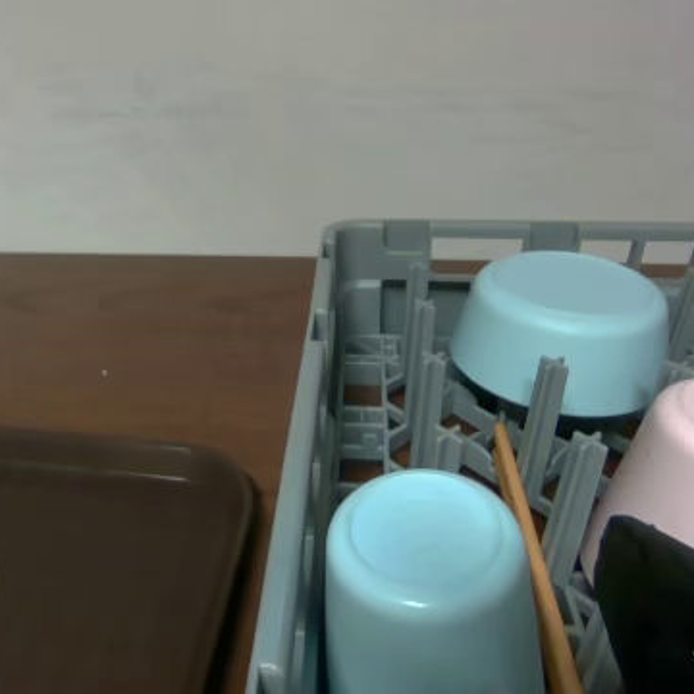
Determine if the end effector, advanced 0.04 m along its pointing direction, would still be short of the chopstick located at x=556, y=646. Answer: Yes.
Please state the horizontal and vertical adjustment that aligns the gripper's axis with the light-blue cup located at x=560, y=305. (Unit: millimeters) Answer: right by 139, down by 41
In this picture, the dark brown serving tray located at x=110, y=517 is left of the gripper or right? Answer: left
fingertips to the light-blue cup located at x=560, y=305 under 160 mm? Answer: No.
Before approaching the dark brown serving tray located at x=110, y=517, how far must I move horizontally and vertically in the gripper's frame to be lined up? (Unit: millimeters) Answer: left by 88, down by 145
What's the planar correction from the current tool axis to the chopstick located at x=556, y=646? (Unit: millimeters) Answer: right by 103, down by 127
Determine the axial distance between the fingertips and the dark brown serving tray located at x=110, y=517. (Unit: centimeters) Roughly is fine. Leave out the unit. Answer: 18
